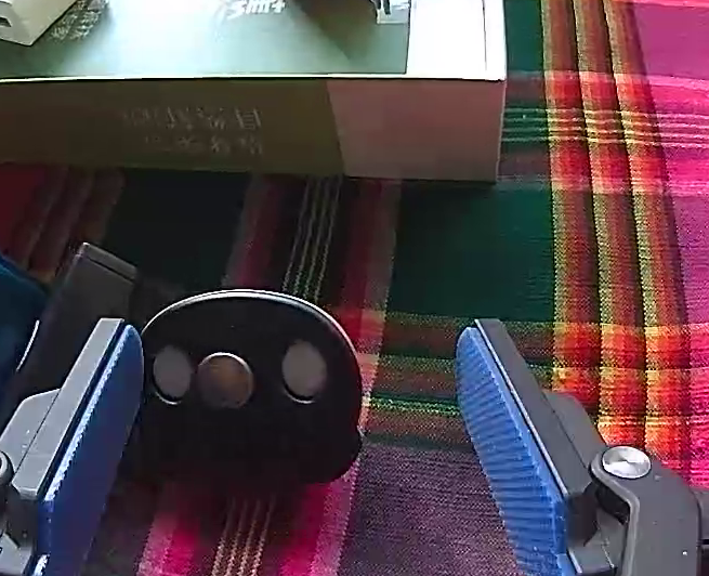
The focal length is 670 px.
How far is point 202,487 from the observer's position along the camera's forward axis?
13.3 cm

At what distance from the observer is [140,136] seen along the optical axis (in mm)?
161

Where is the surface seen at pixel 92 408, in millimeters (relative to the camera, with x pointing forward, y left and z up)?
(91, 37, -19)

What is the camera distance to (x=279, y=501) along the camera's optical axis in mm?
130

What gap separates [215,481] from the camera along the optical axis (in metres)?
0.12

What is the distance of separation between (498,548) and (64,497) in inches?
3.18

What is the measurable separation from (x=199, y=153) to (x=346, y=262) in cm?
4.7

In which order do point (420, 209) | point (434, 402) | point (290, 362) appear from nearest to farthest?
point (290, 362) → point (434, 402) → point (420, 209)

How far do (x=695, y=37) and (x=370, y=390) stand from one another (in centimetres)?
14.4

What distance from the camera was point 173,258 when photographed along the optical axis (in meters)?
0.16

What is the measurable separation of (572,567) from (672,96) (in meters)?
0.14

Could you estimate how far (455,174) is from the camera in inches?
6.26

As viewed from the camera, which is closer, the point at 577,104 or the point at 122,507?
the point at 122,507

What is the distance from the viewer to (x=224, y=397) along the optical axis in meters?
0.12

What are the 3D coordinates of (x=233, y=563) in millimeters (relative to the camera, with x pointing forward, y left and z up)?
(125, 23, -56)

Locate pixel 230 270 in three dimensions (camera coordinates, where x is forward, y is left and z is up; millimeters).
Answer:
(158, 30, 4)

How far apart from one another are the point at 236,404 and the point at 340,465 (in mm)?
23

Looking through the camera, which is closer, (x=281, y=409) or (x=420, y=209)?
(x=281, y=409)

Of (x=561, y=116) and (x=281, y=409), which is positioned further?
(x=561, y=116)

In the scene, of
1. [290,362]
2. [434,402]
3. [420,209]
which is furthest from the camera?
[420,209]

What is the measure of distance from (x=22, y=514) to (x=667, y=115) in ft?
0.56

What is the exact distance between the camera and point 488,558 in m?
0.12

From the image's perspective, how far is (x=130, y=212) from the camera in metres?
0.17
